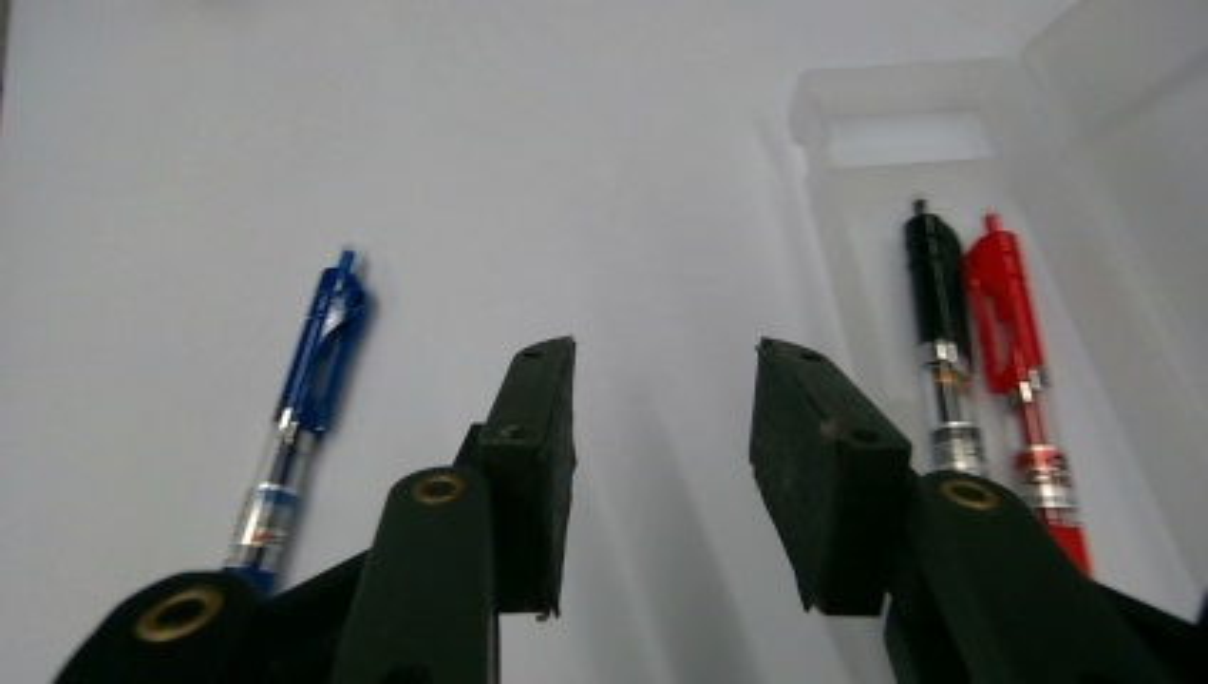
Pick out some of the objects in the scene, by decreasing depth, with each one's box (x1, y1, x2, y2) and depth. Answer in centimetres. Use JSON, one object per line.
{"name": "clear plastic box", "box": [792, 0, 1208, 616], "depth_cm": 18.4}
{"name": "black pen", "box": [903, 200, 989, 476], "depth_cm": 18.1}
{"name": "blue pen", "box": [225, 251, 368, 596], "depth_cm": 17.9}
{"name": "red pen", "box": [963, 214, 1091, 576], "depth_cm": 17.8}

